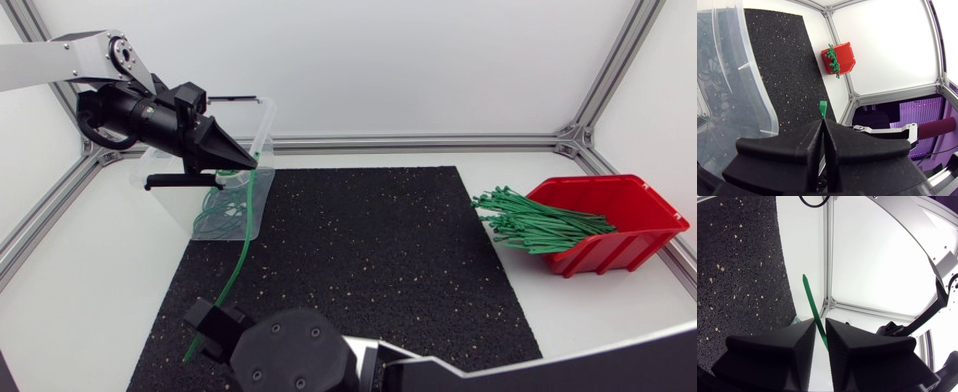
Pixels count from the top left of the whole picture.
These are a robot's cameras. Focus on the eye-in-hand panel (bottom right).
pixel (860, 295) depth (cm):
78.1
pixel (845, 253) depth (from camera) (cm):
62.4
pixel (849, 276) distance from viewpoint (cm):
71.0
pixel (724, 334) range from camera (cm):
13.1
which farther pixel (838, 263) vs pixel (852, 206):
pixel (838, 263)
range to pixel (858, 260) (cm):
62.6
